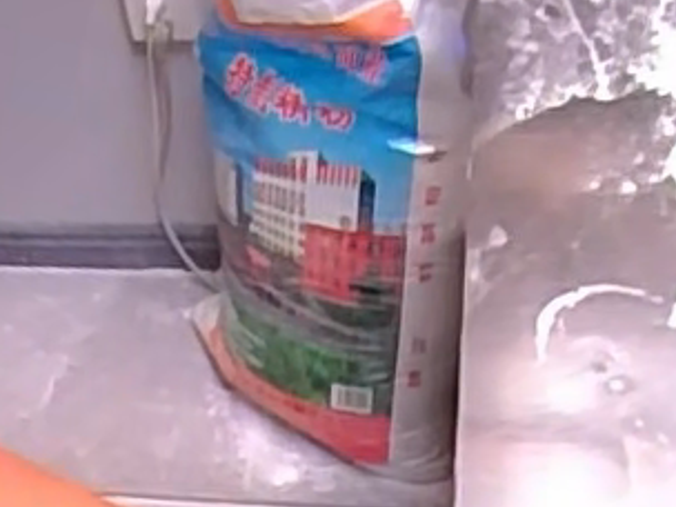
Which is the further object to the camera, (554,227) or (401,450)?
(401,450)

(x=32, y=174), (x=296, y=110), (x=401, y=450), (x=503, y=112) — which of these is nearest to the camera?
(x=503, y=112)

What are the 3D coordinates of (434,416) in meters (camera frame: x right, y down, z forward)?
(0.116, 0.197, 1.561)

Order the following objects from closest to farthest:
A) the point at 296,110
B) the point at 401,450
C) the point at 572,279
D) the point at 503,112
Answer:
the point at 572,279 → the point at 503,112 → the point at 296,110 → the point at 401,450

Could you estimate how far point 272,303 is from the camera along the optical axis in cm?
155.6

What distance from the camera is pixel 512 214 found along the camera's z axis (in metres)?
0.828

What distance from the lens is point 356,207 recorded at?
1416 mm

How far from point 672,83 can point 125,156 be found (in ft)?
3.307

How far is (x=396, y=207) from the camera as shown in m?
1.415

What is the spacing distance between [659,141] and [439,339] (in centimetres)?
65.5

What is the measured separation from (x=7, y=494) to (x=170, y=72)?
1.351 meters

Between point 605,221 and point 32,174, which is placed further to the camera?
point 32,174

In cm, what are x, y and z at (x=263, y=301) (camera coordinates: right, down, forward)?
(-9.1, 5.8, 156.4)

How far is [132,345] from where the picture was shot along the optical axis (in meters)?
1.863

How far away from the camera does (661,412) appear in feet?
2.364

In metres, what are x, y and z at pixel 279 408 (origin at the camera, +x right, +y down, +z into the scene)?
(-0.075, 0.196, 1.633)

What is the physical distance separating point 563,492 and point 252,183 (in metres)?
0.845

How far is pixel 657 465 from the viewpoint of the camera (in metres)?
0.695

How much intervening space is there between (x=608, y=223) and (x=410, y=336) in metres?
0.700

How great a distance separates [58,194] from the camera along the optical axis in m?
1.843

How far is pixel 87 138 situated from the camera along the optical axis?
1.763 m

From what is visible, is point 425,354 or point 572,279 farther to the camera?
point 425,354

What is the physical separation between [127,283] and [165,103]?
0.323 meters
